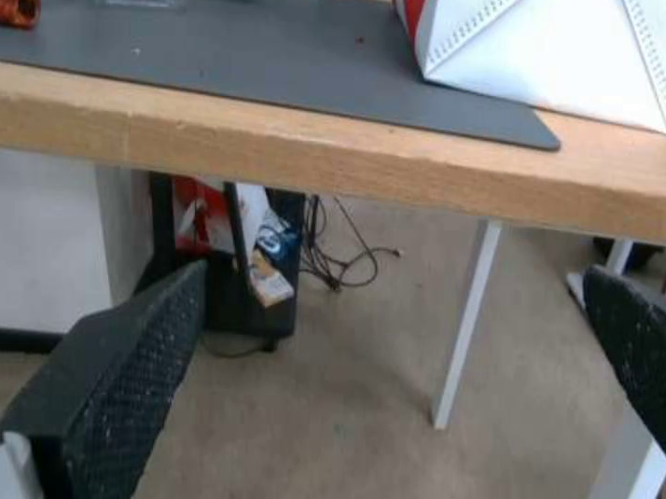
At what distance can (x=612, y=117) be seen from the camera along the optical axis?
313 mm

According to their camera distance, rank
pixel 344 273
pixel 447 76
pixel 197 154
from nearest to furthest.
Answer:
pixel 197 154, pixel 447 76, pixel 344 273

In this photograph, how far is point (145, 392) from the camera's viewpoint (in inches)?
3.60

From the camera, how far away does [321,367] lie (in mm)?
1339

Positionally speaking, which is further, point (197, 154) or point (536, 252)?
point (536, 252)

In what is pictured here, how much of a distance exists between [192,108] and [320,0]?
1.092ft

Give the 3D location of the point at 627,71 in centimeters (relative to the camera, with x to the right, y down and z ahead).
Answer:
(20.3, -9.2, 30.2)

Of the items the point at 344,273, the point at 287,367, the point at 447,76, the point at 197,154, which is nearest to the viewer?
the point at 197,154

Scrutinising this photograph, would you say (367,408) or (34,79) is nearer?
(34,79)

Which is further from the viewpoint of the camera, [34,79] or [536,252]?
[536,252]

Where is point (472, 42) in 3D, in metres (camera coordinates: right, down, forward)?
(0.095, -0.105, 0.304)

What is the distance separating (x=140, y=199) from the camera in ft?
4.299

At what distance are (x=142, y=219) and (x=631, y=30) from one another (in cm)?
128.5

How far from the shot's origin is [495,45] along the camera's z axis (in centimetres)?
30.4

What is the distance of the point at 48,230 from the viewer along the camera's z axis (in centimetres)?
109.8

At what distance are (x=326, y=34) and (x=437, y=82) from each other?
0.121 metres

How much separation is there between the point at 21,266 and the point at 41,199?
0.519ft

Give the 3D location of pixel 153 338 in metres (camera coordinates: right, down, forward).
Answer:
(-0.037, 0.014, 0.095)

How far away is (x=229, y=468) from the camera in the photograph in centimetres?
110.4

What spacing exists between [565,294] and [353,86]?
5.768 feet

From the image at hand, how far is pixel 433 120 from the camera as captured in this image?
26.2cm

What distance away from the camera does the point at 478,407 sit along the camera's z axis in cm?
130.9

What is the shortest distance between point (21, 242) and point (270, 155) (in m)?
1.132
